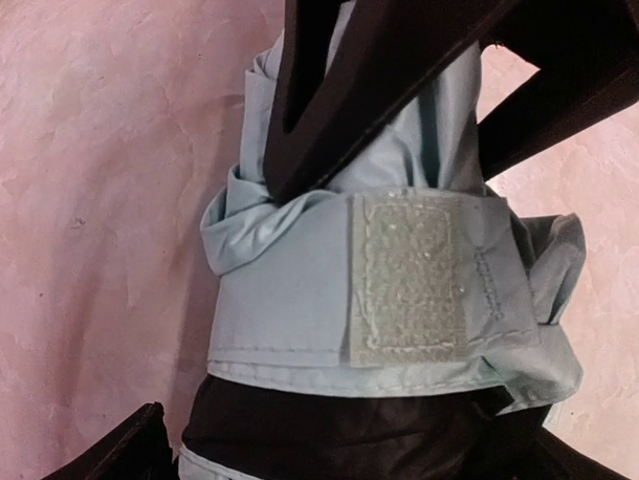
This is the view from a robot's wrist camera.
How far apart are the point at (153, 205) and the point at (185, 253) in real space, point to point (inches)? 0.9 in
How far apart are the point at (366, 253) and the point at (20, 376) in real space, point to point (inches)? 6.3 in
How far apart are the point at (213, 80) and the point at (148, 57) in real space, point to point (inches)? 1.6 in
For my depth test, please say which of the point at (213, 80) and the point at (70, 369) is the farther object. the point at (213, 80)
